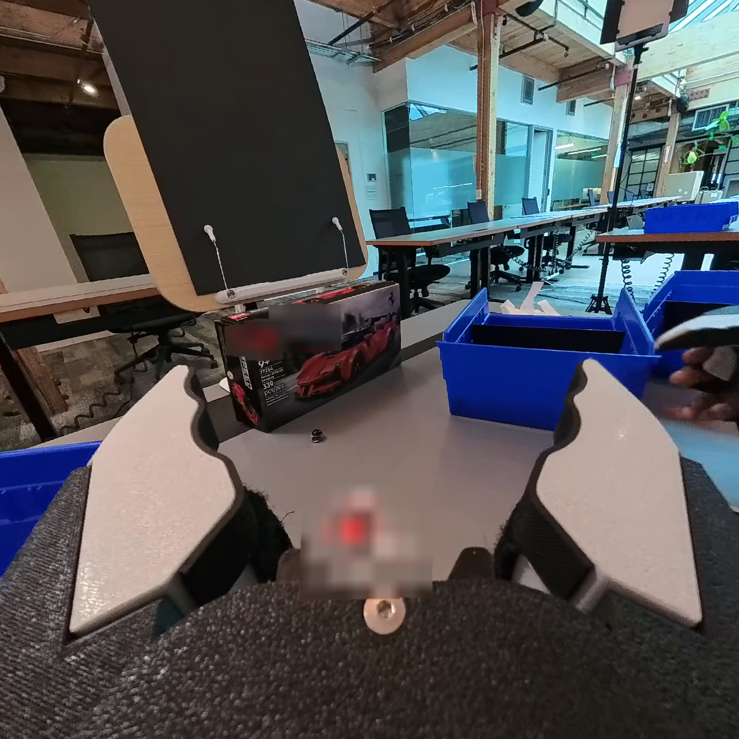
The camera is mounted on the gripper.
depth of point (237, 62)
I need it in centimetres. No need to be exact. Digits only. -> 50
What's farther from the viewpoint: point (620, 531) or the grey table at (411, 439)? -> grey table at (411, 439)
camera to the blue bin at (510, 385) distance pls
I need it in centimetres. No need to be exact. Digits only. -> 38
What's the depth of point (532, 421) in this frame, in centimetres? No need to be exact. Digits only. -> 39
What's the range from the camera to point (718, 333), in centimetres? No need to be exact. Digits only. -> 23
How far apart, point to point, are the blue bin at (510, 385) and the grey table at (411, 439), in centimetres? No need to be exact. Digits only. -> 13
